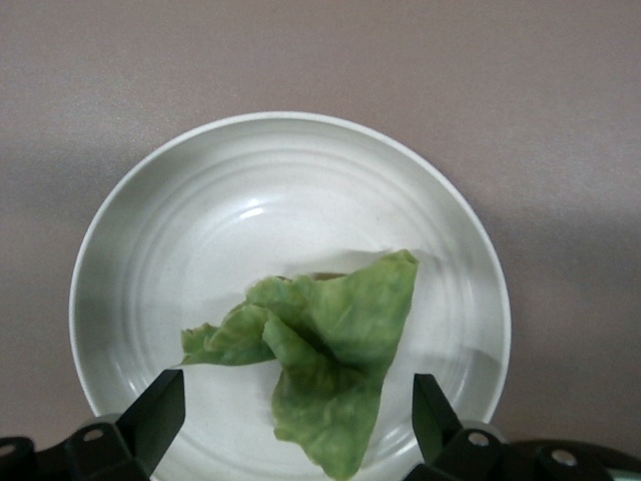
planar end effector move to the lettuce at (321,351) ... right 0.9 cm, then up 1.4 cm
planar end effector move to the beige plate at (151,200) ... left 6.7 cm, then up 8.1 cm
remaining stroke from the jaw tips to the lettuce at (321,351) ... 1.1 cm
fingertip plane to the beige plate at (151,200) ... 1.7 cm
